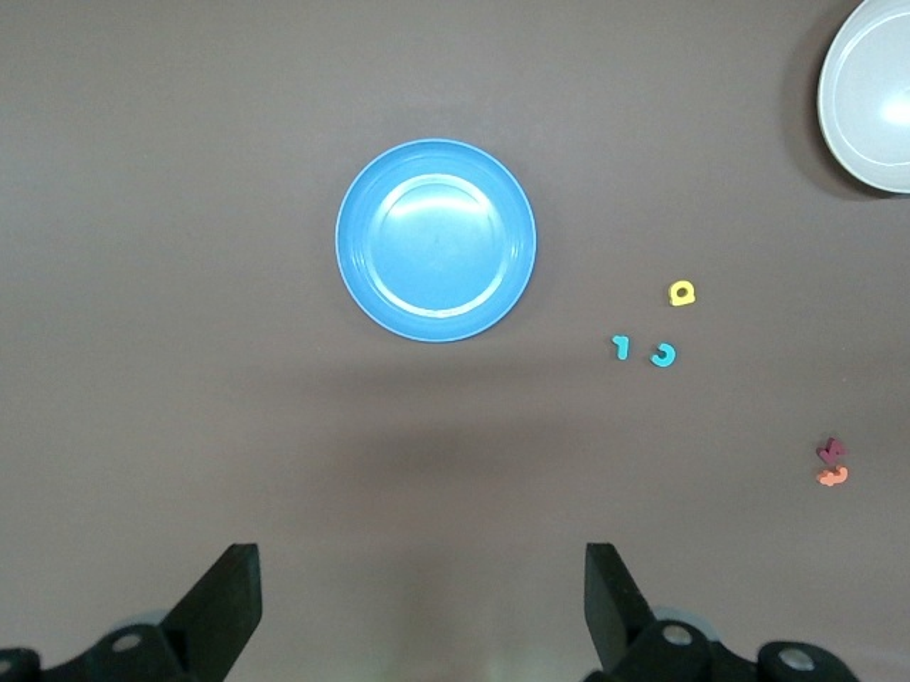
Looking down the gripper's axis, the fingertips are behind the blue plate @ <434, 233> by 408 millimetres.
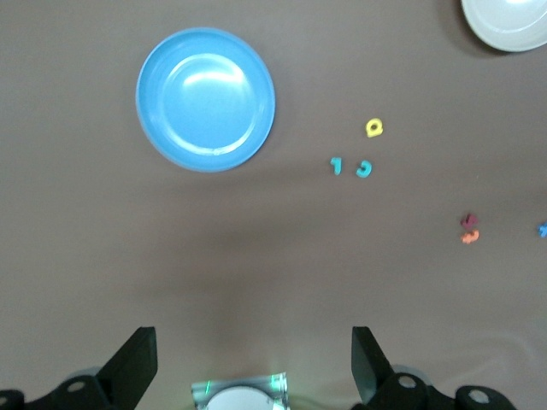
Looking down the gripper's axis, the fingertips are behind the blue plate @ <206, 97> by 345 millimetres.
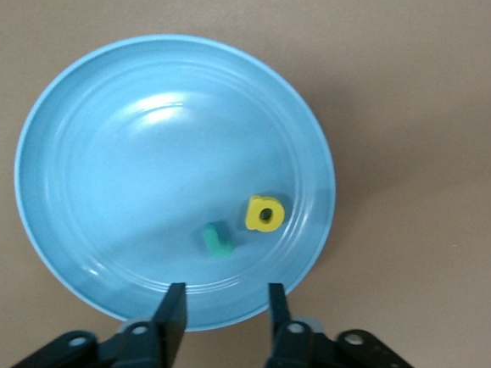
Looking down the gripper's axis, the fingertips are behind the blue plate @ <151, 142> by 56 millimetres.
